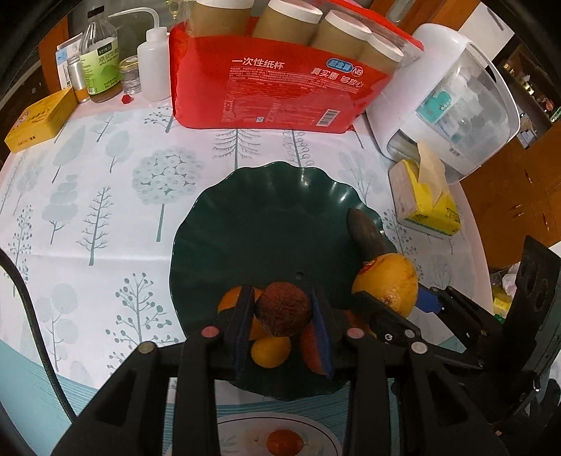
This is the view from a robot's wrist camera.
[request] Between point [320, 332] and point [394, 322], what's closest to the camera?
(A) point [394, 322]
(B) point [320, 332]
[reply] (B) point [320, 332]
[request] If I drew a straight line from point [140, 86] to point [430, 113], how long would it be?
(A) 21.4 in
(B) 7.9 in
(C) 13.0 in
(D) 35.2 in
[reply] (A) 21.4 in
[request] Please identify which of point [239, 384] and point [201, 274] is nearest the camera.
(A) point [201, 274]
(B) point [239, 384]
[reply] (B) point [239, 384]
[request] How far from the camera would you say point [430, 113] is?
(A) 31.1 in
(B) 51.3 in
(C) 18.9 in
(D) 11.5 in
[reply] (D) 11.5 in
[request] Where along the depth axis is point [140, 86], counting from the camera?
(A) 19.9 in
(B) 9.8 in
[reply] (B) 9.8 in
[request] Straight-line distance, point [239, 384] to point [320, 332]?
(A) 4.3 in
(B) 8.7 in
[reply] (A) 4.3 in
